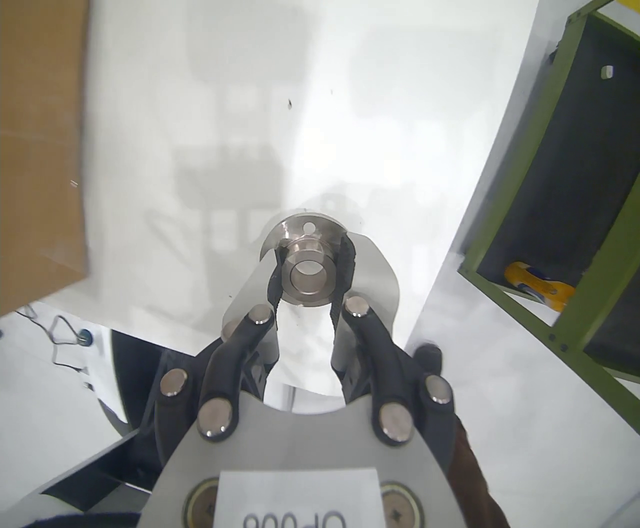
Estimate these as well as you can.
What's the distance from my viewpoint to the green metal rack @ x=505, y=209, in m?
Around 0.550 m.
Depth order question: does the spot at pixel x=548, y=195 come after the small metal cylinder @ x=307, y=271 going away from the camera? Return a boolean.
True
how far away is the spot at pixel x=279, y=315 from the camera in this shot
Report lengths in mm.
Around 180 mm.
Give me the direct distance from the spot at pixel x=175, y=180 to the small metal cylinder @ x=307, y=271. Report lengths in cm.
Around 11.2 cm.
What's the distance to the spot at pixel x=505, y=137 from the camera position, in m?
Around 0.615 m.
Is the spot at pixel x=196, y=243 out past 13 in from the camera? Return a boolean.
False
